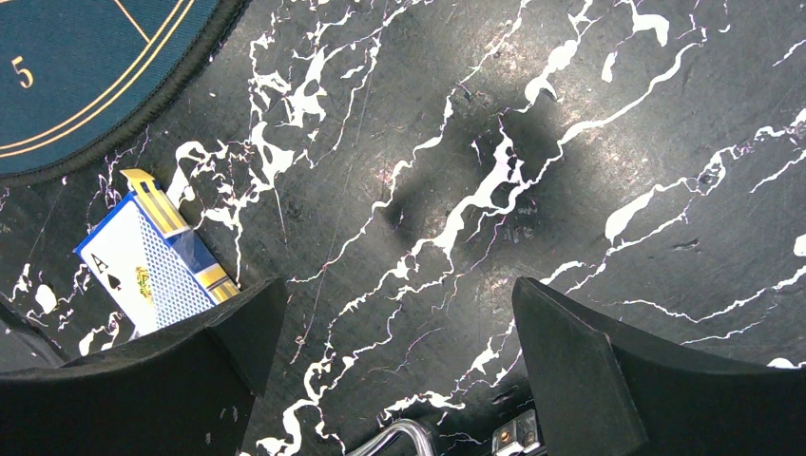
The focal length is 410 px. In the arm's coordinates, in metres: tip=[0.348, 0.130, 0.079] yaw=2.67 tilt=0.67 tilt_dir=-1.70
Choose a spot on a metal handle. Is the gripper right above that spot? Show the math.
Metal handle: pixel (404, 427)
Where the gripper would land: (430, 239)
Offset right in the picture ≈ -0.013 m
Offset up in the picture ≈ -0.110 m
Picture right, in the arm's axes = (cos(yaw), sin(yaw)) = (cos(2.67), sin(2.67)) = (-0.891, 0.454)
Picture up, in the arm's axes = (-sin(yaw), cos(yaw)) = (-0.454, -0.891)
Move = offset right × picture right + offset up × picture up = -0.013 × (-0.891, 0.454) + (-0.110) × (-0.454, -0.891) = (0.062, 0.092) m
Target = tip + move = (0.348, 0.130) + (0.062, 0.092) = (0.410, 0.222) m
Distance to move = √(0.062² + 0.092²) = 0.111 m
Lined up (within 0.02 m)? 0.111 ≥ 0.02, so no
